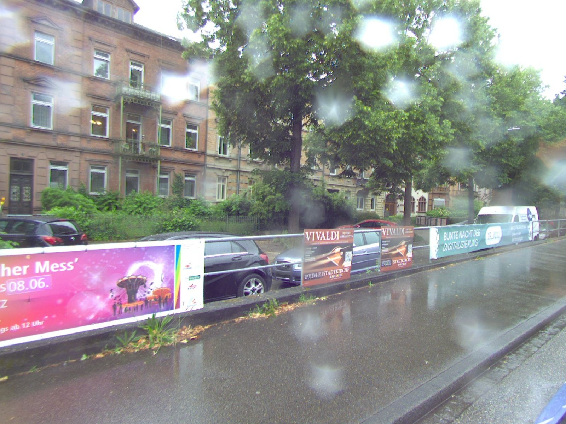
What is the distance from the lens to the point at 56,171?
22115mm

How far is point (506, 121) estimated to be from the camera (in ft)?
87.9

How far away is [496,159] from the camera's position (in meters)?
27.6

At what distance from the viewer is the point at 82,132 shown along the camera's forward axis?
2220cm

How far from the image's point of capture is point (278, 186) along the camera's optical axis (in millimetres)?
16046

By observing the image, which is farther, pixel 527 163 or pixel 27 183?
pixel 527 163

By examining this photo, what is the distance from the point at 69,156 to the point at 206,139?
9.28m

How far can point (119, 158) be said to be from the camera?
73.5 feet

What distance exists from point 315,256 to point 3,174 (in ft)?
70.7

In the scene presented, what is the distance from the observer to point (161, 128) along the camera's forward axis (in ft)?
85.4

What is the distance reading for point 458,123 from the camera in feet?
66.8

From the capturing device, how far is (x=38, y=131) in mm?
20743

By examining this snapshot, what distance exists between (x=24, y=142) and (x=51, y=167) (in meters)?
1.78

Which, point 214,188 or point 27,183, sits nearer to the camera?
point 27,183

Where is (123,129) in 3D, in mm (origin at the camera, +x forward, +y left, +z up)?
(23768, 10604, 5317)

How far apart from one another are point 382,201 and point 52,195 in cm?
3568

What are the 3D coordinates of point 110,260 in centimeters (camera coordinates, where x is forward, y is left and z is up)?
(358, 172, -46)

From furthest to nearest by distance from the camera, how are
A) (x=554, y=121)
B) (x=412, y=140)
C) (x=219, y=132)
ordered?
(x=554, y=121) > (x=219, y=132) > (x=412, y=140)

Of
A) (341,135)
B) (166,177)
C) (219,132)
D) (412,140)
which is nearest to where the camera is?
(341,135)

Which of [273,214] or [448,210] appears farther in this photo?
[448,210]

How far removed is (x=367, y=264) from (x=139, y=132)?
20662 mm

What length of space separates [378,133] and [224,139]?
27.5 ft

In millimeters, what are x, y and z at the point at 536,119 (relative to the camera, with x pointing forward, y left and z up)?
(32047, -23802, 8378)
